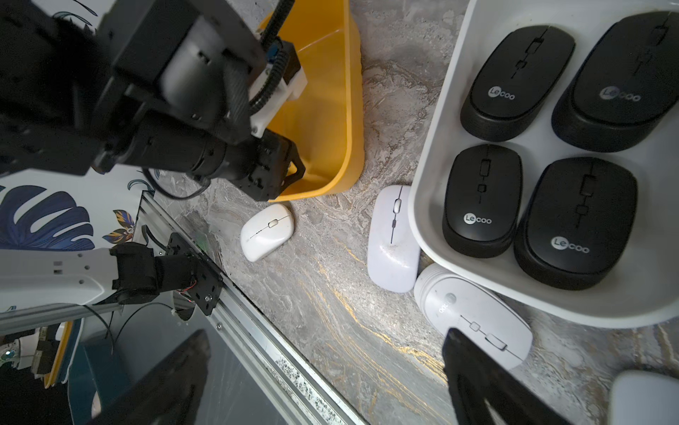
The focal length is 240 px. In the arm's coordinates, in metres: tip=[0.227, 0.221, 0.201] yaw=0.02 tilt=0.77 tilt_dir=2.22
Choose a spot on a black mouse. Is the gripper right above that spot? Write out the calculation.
Black mouse: at (484, 188)
Spot straight below the gripper: (416, 281)
Offset right in the image ~ 0.066 m
Offset up in the image ~ 0.083 m
Image right, in the arm's axes = (cos(yaw), sin(yaw)) = (cos(0.02), sin(0.02)) = (1.000, 0.020)
Image up, in the arm's axes = (-sin(yaw), cos(yaw)) = (-0.020, 1.000)
Move = offset right * image right + offset up * image up = 0.066 * (1.000, 0.020) + 0.083 * (-0.020, 1.000) = (0.064, 0.084) m
Goal = tip + move = (0.227, 0.221) + (0.064, 0.084) = (0.291, 0.305) m
Distance to move = sqrt(0.064**2 + 0.084**2) = 0.106 m
Lined up (within 0.02 m)? 0.106 >= 0.02, so no
